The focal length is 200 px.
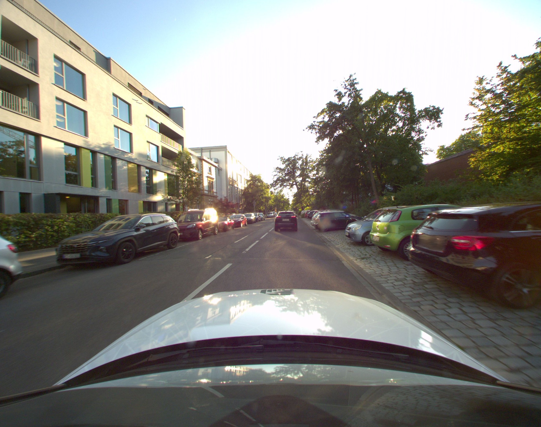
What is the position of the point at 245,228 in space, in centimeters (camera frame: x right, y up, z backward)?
(-270, -151, -1900)

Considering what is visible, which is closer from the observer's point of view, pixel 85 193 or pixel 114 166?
pixel 85 193

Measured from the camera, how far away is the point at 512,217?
120 inches

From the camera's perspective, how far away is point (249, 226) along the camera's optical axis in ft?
73.7

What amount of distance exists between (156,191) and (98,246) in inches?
790

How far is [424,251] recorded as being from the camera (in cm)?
378

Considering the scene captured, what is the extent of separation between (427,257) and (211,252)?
21.3 feet

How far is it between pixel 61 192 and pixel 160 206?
10369 mm

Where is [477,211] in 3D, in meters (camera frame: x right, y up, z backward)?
(3.21, 0.01, -3.19)

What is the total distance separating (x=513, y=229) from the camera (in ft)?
9.60

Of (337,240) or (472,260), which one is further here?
(337,240)

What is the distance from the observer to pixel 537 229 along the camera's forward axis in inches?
117

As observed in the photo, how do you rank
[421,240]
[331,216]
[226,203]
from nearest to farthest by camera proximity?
[421,240] → [331,216] → [226,203]

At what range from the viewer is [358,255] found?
21.9 feet

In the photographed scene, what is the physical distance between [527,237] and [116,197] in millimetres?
23735

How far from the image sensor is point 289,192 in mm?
64822

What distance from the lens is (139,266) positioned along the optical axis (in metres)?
6.05

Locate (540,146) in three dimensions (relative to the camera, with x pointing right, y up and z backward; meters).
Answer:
(18.73, 4.56, -14.22)

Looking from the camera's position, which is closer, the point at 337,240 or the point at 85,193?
the point at 337,240

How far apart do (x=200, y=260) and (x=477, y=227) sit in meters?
6.45

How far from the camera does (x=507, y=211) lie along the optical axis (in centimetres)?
310

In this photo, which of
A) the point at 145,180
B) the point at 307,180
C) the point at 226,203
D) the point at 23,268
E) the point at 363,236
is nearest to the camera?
the point at 23,268

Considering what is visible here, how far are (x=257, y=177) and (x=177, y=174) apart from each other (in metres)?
36.8
